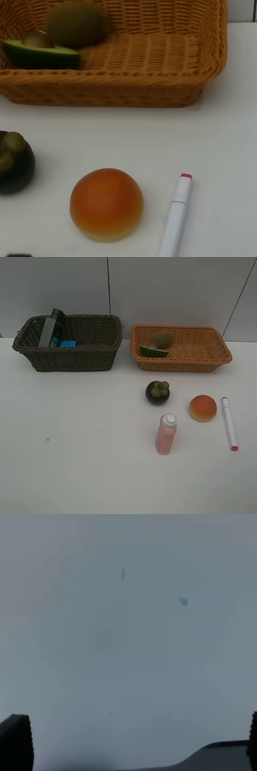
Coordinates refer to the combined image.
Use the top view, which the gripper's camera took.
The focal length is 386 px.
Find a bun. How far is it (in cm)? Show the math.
Location: (107, 203)
Edges: (70, 205), (143, 205)
Apparent size = 143 - 70 = 73 px
Real size ~ 7.6 cm
Depth = focal length * real size / apparent size = 386 * 7.6 / 73 = 40.2 cm
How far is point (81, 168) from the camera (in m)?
0.483
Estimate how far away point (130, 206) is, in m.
0.399
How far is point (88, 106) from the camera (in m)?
0.561
